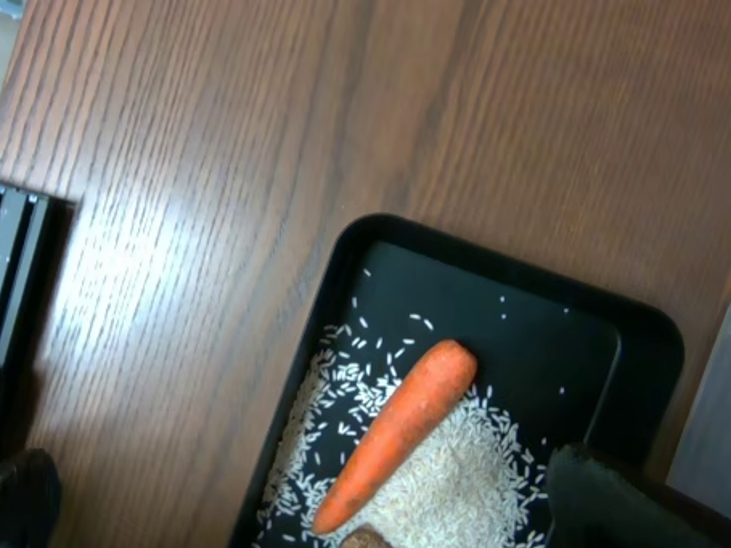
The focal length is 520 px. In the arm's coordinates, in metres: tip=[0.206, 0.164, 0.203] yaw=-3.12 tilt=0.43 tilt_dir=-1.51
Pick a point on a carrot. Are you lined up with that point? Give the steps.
Carrot: pixel (423, 400)
Going straight down, the gripper lands at: (309, 343)
Gap right in the image ~ 0.061 m
Gap up in the image ~ -0.029 m
Image right, in the arm's axes = (cos(yaw), sin(yaw)) = (cos(-3.12), sin(-3.12)) = (-1.000, -0.022)
Image up, in the arm's axes = (-sin(yaw), cos(yaw)) = (0.022, -1.000)
Move = gap right * image right + gap up * image up = 0.061 * (-1.000, -0.022) + (-0.029) * (0.022, -1.000) = (-0.062, 0.028) m
New position = tip + move = (0.206, 0.164) + (-0.062, 0.028) = (0.144, 0.192) m
Length of the move = sqrt((-0.062)**2 + 0.028**2) = 0.068 m
Lined up (within 0.02 m)? 0.068 >= 0.02, so no
